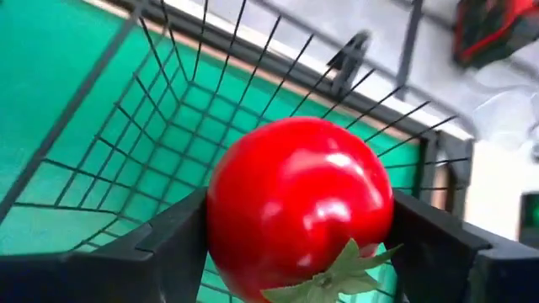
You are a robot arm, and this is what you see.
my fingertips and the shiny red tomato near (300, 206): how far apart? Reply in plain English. From the fingertips, the distance to the shiny red tomato near (300, 206) comes to 1.3 inches.
